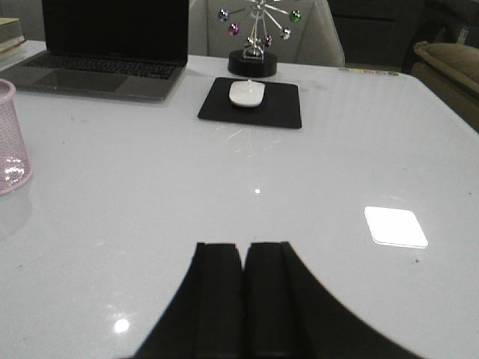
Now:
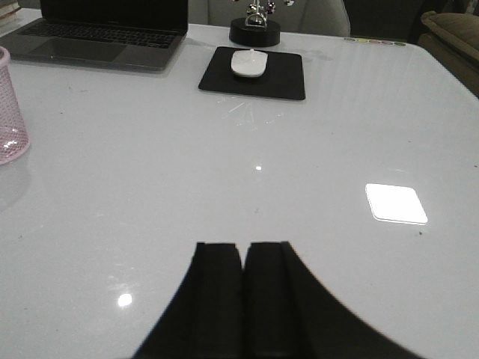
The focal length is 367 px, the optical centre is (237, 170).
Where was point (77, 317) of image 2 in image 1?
[75, 347]
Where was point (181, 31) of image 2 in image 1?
[181, 62]
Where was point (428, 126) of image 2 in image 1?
[423, 152]
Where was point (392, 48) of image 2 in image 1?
[386, 79]
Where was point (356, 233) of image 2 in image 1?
[355, 260]
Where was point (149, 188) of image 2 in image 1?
[148, 215]
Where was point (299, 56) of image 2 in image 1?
[296, 86]
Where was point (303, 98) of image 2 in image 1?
[300, 126]
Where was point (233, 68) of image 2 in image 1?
[231, 98]
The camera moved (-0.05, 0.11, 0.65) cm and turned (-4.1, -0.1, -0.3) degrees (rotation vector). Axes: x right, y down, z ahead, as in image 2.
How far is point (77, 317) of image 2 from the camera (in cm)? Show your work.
Match in image 1: (75, 347)
Lens distortion: small
Corrected for the turn = (75, 347) rotated by (4.1, 0.1, 0.3) degrees = (80, 315)
Shift in x = 80 - 77 = 3 px, too small to triangulate
Estimated depth ≈ 25.1 cm
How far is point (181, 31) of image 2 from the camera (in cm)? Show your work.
Match in image 1: (181, 62)
Lens distortion: small
Corrected for the turn = (181, 62) rotated by (4.1, 0.1, 0.3) degrees = (181, 33)
Shift in y = 33 - 31 = 2 px, too small to triangulate
Estimated depth ≈ 75.3 cm
